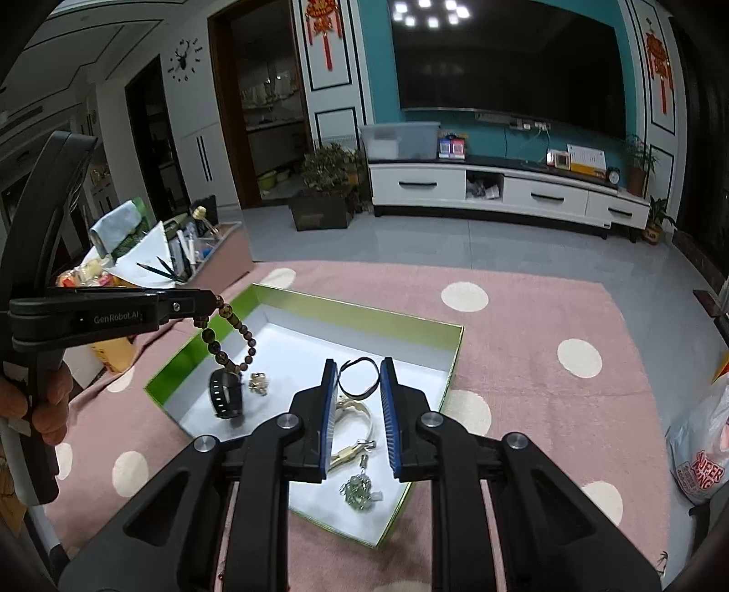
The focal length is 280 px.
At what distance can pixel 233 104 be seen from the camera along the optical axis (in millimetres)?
2008

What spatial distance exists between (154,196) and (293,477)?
4.255 meters

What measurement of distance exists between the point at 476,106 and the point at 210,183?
8.333ft

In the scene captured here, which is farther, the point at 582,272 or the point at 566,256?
the point at 566,256

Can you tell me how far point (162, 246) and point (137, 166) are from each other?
362.6cm

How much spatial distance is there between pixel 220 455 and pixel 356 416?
0.722ft

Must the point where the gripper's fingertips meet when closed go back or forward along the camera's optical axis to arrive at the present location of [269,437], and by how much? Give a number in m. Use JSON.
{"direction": "back", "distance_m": 0.062}

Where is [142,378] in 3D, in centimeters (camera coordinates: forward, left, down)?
(32.5, 34.0, 12.9)

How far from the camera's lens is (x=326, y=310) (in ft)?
1.055

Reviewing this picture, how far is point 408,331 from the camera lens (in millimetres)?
283

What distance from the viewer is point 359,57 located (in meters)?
1.409

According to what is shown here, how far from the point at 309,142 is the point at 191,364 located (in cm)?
208.4

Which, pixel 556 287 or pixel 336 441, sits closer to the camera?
pixel 336 441

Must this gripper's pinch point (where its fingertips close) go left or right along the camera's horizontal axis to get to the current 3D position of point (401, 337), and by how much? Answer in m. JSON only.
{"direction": "right", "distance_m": 0.042}

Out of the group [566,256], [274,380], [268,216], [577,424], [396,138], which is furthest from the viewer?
[268,216]

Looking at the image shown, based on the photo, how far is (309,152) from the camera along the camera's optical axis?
1.980 m

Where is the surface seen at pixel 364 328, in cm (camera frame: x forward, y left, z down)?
(31.0, -0.4, 3.6)

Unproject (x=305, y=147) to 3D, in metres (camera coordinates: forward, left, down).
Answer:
(3.499, 0.773, -2.072)

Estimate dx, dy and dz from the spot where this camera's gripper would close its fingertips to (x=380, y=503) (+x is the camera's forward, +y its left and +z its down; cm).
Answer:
(6.0, -1.6, 14.0)

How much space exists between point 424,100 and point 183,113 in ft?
7.732

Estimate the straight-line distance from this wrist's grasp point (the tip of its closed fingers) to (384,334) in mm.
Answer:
173

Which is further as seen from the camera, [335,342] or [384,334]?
[335,342]

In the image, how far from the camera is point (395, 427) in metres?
0.077

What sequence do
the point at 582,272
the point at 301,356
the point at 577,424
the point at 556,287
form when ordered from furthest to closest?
the point at 582,272
the point at 556,287
the point at 301,356
the point at 577,424

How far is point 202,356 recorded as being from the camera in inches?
11.74

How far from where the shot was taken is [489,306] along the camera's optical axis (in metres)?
0.374

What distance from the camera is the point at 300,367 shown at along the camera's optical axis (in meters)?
0.328
